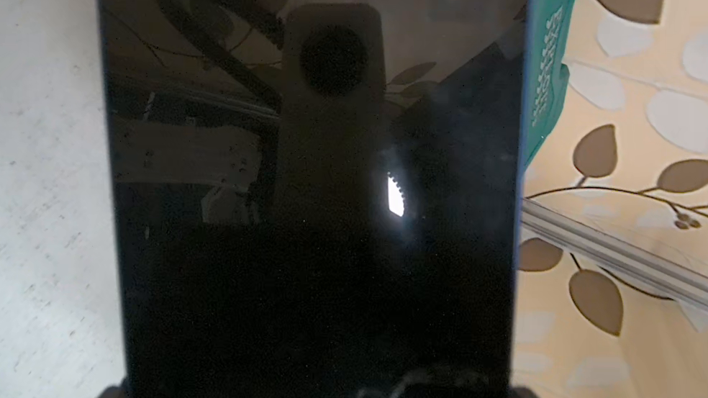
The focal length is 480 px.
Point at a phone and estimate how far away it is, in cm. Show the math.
Pixel: (314, 19)
Endpoints: (116, 229), (516, 229)
Size in pixels = 516 - 116 = 400 px
Physical size ≈ 7.1 cm
Depth = focal length * physical size / size in pixels = 480 * 7.1 / 400 = 8.5 cm
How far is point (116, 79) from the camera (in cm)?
8.1
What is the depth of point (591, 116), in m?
0.623
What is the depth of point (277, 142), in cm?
8.3
